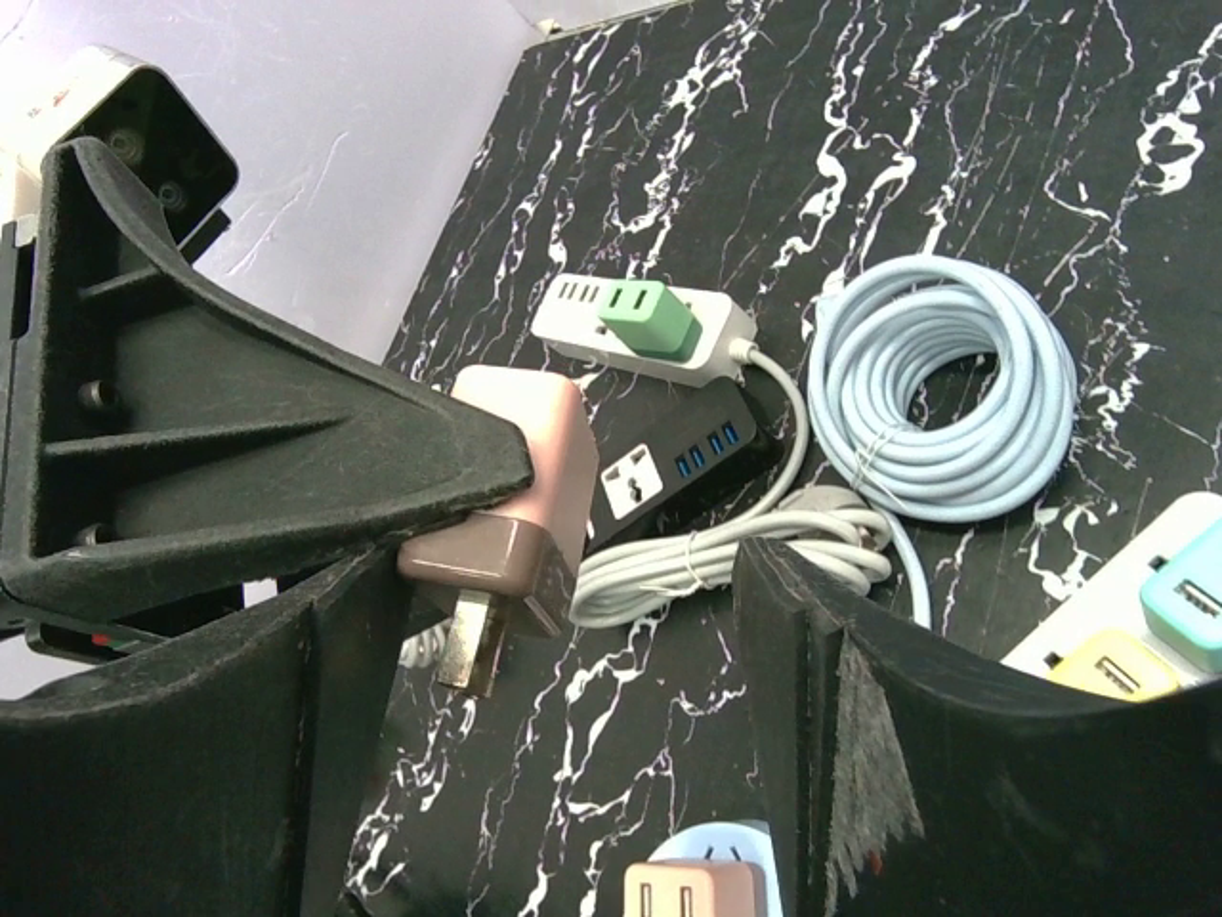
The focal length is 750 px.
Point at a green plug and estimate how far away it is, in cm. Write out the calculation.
Position in the image: (642, 314)
Edges: (615, 285), (688, 358)
Apparent span = sqrt((688 - 615)**2 + (358 - 285)**2) = 103 px
Actual span ~ 5.7 cm
Depth = focal length * actual span / apparent span = 750 * 5.7 / 103 = 41.5 cm
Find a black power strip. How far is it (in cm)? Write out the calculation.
Position in the image: (711, 447)
Edges: (641, 439), (696, 517)
Apparent span = sqrt((696 - 641)**2 + (517 - 439)**2) = 95 px
Actual span ~ 5.3 cm
Depth = focal length * actual span / apparent span = 750 * 5.3 / 95 = 41.8 cm
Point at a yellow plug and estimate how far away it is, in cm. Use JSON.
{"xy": [1114, 663], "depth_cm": 22.4}
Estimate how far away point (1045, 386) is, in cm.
28.6
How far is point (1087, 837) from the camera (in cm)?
4.8
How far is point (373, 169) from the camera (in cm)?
67.7
